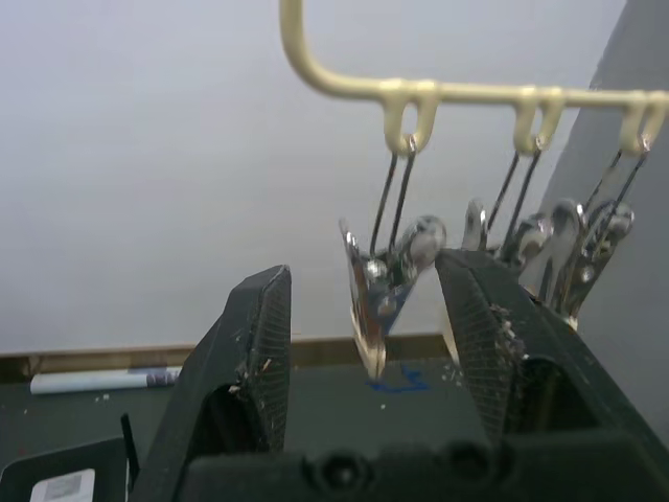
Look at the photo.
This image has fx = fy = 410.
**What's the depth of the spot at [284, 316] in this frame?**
9.9 centimetres

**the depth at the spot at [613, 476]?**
4.7 centimetres

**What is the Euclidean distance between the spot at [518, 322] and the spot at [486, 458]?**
2.5 centimetres

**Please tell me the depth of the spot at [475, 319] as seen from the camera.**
7.9 centimetres

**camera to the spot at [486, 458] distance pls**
5.3 centimetres

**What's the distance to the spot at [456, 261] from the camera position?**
9.4 centimetres

